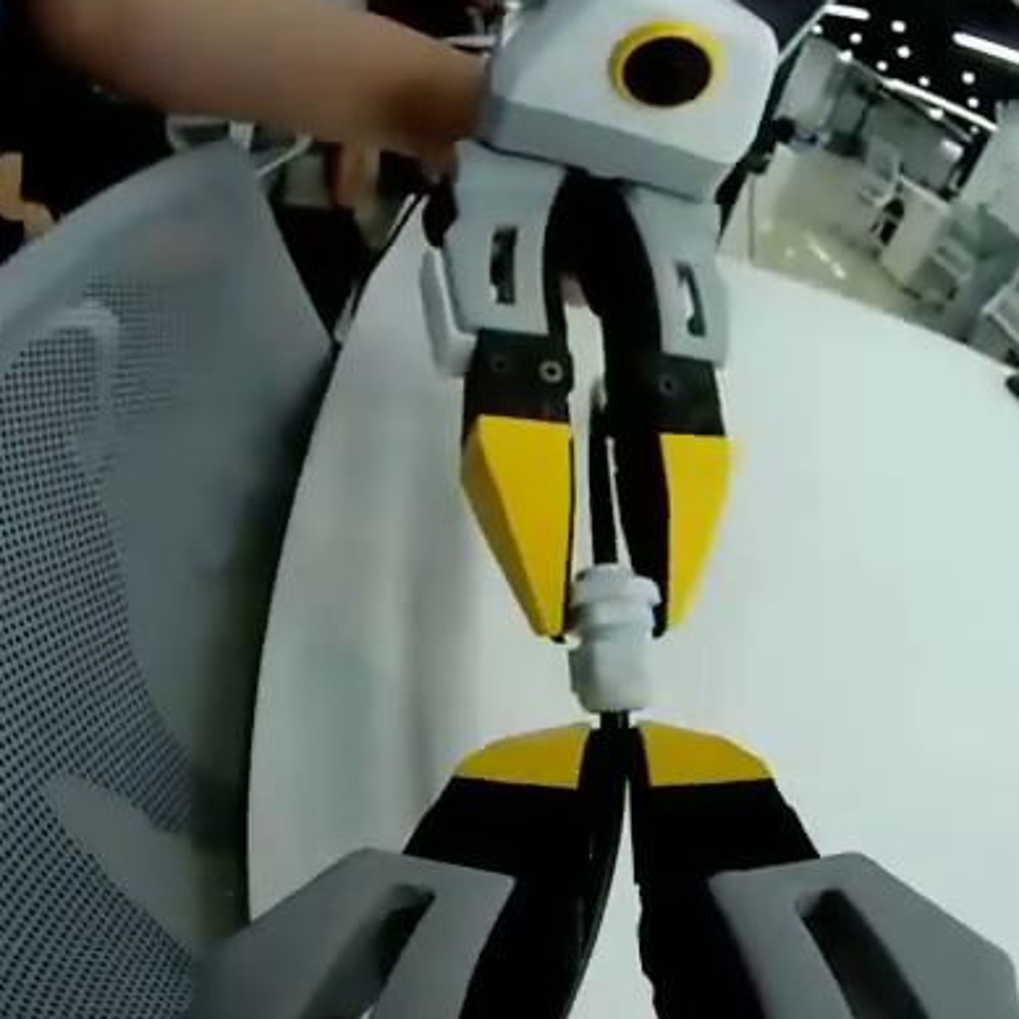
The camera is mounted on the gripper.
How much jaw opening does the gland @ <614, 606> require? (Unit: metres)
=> 0.017 meters
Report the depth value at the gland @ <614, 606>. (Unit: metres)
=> 0.114 meters
